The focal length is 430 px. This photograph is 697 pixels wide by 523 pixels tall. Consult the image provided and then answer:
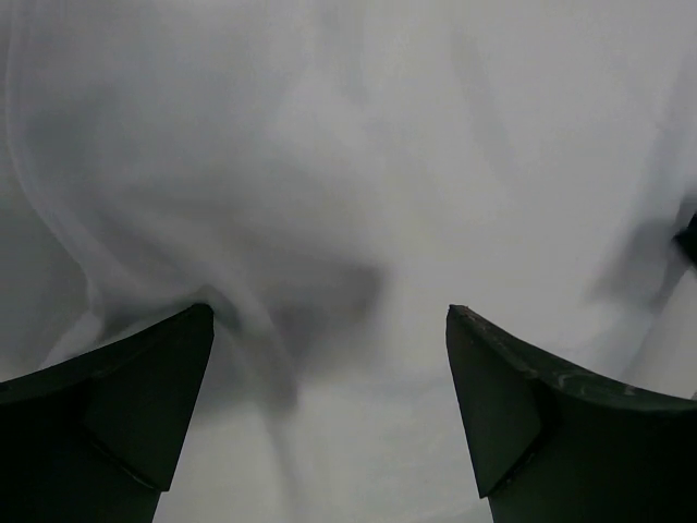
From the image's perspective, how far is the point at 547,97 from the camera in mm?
177

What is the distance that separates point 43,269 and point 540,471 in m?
0.131

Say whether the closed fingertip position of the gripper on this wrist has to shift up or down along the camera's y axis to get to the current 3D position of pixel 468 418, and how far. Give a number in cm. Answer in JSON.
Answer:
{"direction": "down", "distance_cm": 2.7}

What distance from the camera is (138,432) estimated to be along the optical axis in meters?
0.100

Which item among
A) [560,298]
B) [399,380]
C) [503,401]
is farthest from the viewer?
[560,298]

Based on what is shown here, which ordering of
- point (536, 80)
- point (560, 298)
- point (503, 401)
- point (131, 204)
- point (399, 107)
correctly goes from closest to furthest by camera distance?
point (503, 401)
point (131, 204)
point (399, 107)
point (536, 80)
point (560, 298)

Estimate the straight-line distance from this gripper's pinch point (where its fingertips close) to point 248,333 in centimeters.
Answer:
3.4

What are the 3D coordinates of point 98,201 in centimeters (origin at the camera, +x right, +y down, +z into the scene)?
(-6.6, -1.8, 11.6)

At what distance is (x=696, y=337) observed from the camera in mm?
448

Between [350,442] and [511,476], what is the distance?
0.154m

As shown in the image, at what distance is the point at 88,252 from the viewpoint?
12.1cm

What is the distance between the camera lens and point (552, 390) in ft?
0.244

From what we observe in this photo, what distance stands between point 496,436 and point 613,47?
0.578 feet

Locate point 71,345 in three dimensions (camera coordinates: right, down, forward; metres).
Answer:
(-0.084, 0.025, 0.131)

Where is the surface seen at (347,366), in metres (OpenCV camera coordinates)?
(0.004, 0.047, 0.200)

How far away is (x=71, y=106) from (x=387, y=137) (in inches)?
3.72

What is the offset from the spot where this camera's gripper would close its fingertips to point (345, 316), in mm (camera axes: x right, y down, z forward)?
(8, 5, 34)

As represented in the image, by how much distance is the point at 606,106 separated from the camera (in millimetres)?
197

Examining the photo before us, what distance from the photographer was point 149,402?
0.105 m

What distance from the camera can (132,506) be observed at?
97 mm

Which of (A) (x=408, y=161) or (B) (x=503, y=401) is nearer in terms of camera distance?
(B) (x=503, y=401)

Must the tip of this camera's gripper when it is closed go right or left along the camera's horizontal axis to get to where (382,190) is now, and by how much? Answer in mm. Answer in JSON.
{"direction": "right", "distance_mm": 21}

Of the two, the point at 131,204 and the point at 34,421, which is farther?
the point at 131,204

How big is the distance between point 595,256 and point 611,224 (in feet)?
0.069

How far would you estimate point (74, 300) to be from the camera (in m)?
0.126

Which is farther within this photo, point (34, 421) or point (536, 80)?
point (536, 80)

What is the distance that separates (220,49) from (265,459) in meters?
0.176
